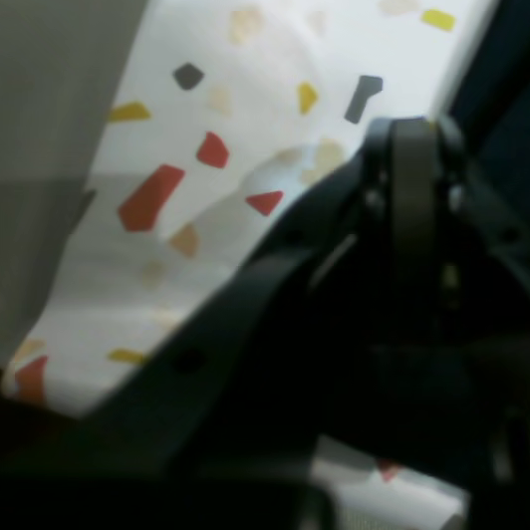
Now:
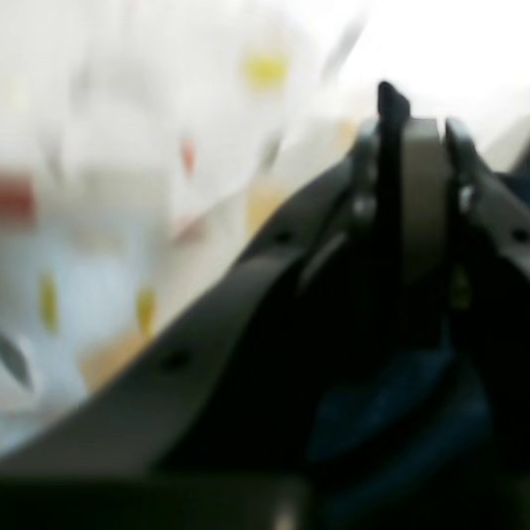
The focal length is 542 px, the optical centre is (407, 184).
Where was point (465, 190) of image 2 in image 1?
on the gripper
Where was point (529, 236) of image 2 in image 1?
on the gripper
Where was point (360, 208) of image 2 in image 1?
on the gripper
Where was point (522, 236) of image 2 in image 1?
on the gripper
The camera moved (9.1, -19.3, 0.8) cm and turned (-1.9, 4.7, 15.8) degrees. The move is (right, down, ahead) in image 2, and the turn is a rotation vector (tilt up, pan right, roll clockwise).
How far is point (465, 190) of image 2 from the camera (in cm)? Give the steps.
Match in image 1: it moves with the camera, so can't triangulate
Depth: about 10.1 cm
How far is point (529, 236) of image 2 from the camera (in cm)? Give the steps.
Match in image 1: it moves with the camera, so can't triangulate
Depth: about 8.9 cm
